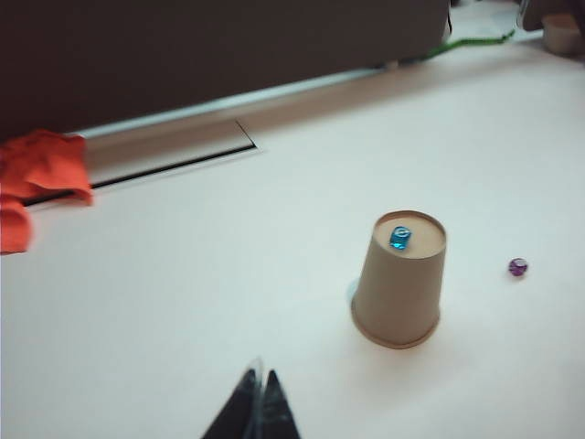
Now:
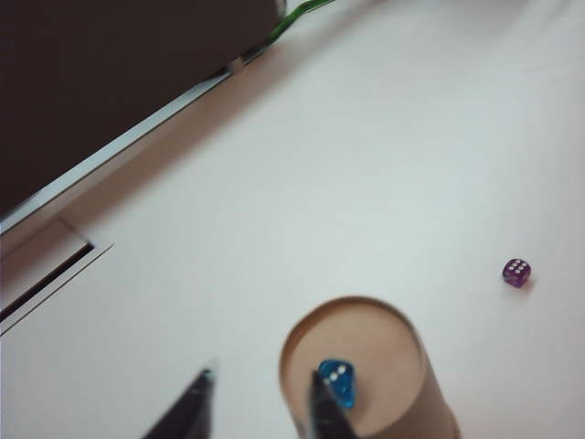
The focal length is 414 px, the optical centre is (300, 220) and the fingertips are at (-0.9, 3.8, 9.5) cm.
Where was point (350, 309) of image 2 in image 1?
[419, 219]
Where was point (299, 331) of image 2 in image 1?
[392, 216]
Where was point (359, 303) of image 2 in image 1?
[425, 218]
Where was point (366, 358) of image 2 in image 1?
[417, 237]
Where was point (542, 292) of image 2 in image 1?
[529, 282]
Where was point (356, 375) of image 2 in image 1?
[410, 240]
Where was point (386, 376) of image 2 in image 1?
[423, 246]
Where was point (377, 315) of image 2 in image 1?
[431, 226]
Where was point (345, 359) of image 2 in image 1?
[409, 229]
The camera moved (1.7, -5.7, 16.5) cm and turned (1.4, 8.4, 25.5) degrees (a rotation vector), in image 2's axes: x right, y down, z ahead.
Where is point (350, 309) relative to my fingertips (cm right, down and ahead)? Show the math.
Match in image 1: (419, 219)
Lens distortion: small
Corrected for the turn = (419, 219) rotated by (-1.4, -8.4, -25.5) degrees = (348, 192)
Shift in y = 192 − 309 = -117 px
Pixels from centre = 192 − 220 = -28 px
Depth = (focal length × move down − pixels from centre × move ahead) ÷ shift = (414 × (-5.7) − (-28) × 16.5) ÷ (-117) = (-2359.8 − (-462)) ÷ (-117) = -1897.8 ÷ (-117) = 16.2 cm
Right of the camera = (x − centre x) × depth ÷ focal length = (350 − 300) × 16.2 ÷ 414 = 2.0 cm
Down from the camera = (y − centre y) × depth ÷ focal length = (309 − 220) × 16.2 ÷ 414 = 3.5 cm
Offset = (right, down, depth) − fingertips = (2.0, 3.5, 16.2) − (-0.9, 3.8, 9.5) = (2.9, -0.3, 6.7) cm
Would closing now pinch that exact spot? no
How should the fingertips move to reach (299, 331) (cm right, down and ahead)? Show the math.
Match in image 1: (392, 216)
Lens distortion: small
Corrected for the turn = (392, 216) rotated by (-1.4, -8.4, -25.5) degrees = (324, 201)
Shift in y = 201 − 331 = -130 px
Pixels from centre = 201 − 220 = -19 px
Depth = (focal length × move down − pixels from centre × move ahead) ÷ shift = (414 × (-5.7) − (-19) × 16.5) ÷ (-130) = (-2359.8 − (-313.5)) ÷ (-130) = -2046.3 ÷ (-130) = 15.7 cm
Right of the camera = (x − centre x) × depth ÷ focal length = (299 − 300) × 15.7 ÷ 414 = 0.0 cm
Down from the camera = (y − centre y) × depth ÷ focal length = (331 − 220) × 15.7 ÷ 414 = 4.2 cm
Offset = (right, down, depth) − fingertips = (0.0, 4.2, 15.7) − (-0.9, 3.8, 9.5) = (0.9, 0.4, 6.2) cm
Would closing now pinch that exact spot? no
